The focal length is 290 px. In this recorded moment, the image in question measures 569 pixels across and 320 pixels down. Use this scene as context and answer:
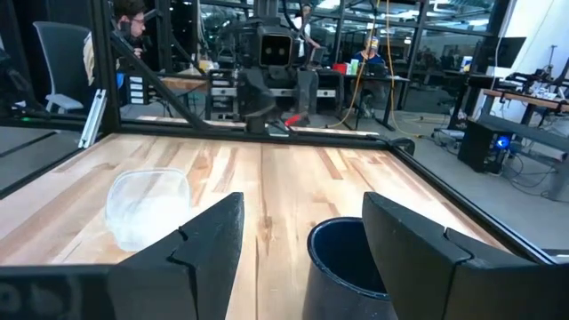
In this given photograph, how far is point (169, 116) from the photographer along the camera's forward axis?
79.2 cm

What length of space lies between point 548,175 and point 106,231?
3.950m

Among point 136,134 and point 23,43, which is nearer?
point 136,134

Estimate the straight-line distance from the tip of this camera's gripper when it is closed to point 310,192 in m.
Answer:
0.408

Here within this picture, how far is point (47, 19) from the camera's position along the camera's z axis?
118.57 inches

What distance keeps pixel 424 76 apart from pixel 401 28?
80.9cm

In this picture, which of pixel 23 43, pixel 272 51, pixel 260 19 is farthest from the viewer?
pixel 23 43

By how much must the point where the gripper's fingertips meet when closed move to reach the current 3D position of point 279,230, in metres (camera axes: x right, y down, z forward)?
(-0.014, 0.081, 0.288)

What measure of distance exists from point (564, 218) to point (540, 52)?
2366mm

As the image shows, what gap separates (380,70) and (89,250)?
4110mm

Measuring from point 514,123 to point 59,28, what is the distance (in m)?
4.064

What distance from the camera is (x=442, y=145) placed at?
372.7 cm

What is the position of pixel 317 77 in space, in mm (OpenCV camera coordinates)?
(47, -107, 384)

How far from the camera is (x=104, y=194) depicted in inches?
17.25

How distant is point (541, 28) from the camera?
3.510 meters

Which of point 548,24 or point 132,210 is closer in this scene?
point 132,210

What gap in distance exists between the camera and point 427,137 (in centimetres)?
403.5

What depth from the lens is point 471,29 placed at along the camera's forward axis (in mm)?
4085

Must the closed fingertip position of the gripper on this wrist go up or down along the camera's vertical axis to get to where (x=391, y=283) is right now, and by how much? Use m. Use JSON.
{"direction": "down", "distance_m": 0.019}

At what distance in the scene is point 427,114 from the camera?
458.8 cm

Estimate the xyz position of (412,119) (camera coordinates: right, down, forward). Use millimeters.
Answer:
(2141, -637, 4717)

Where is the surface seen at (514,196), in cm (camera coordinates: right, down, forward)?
(208.1, 33.8, 256.0)

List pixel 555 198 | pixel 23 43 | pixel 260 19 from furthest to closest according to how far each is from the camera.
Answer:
1. pixel 23 43
2. pixel 555 198
3. pixel 260 19

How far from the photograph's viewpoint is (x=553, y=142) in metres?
2.597

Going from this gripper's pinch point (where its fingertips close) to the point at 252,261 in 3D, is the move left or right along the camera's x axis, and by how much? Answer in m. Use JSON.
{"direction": "left", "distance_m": 0.046}

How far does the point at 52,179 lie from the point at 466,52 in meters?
5.010

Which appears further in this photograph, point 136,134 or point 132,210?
point 136,134
